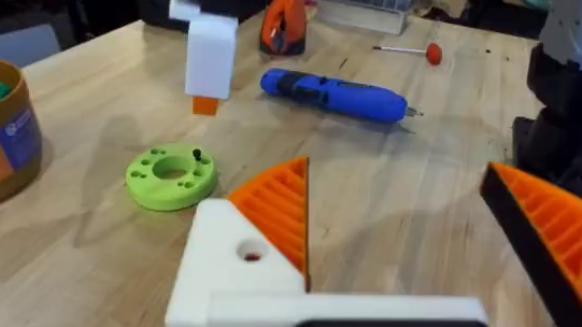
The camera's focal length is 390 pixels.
Input: is the spot at pixel column 422, row 112 nearer to camera compared to the spot at pixel column 213, row 39
A) No
B) Yes
Output: A
Input: Depth reading at the spot at pixel column 36, row 288?
A) 0.209 m
B) 0.469 m
C) 0.140 m
D) 0.313 m
Output: D
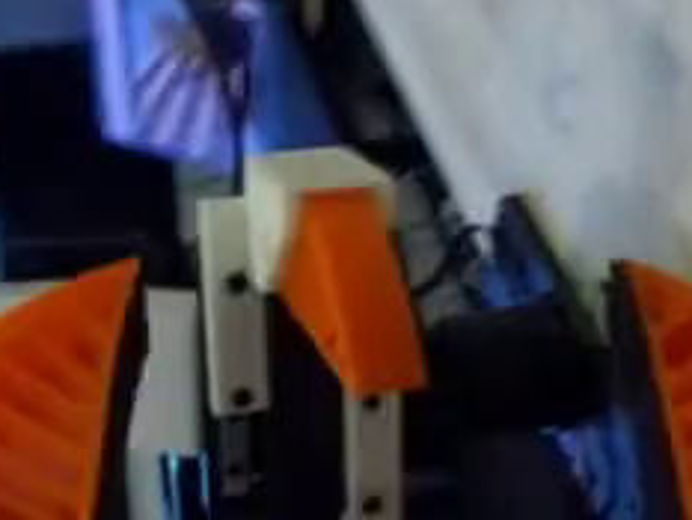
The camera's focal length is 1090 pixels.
Input: is the spot at pixel column 185, row 108 nearer to camera compared to the spot at pixel column 568, row 462
A) Yes
B) No
Output: B
Input: Depth reading at the spot at pixel column 215, row 292?
A) 0.347 m
B) 0.246 m
Output: A
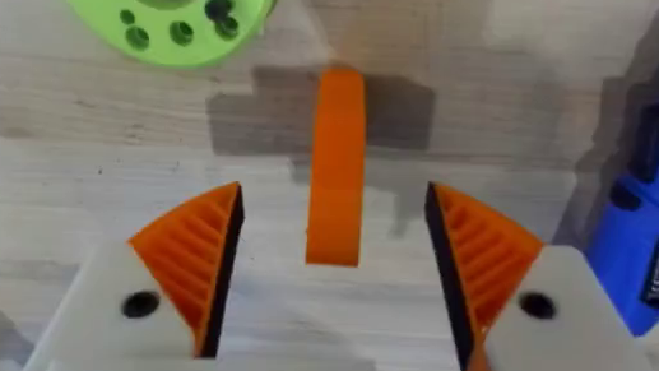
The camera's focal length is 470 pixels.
Input: is the spot at pixel column 72, row 276 nearer to camera compared to the spot at pixel column 528, row 98
A) Yes
B) No
Output: B
Input: Depth reading at the spot at pixel column 496, row 37?
A) 0.053 m
B) 0.027 m
C) 0.205 m
D) 0.104 m
Output: C
